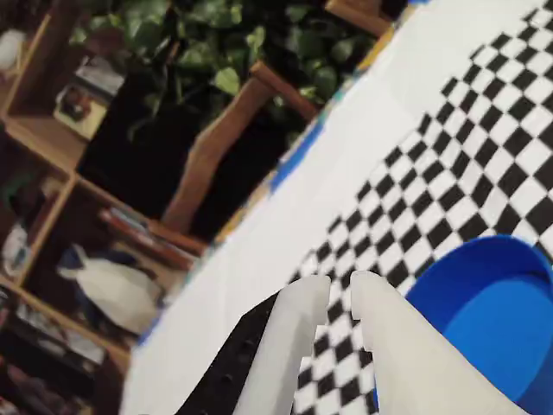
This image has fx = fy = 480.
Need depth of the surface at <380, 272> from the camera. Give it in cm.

~33.9 centimetres

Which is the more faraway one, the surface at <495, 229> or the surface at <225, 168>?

The surface at <225, 168>

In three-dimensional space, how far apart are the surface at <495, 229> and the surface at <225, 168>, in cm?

~74.3 centimetres

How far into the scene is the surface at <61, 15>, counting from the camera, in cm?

~112.2 centimetres

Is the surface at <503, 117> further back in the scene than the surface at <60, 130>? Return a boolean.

False

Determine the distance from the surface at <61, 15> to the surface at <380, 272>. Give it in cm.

~128.1 centimetres

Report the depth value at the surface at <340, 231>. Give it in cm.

~42.7 centimetres

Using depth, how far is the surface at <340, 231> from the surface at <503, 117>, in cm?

~18.6 centimetres

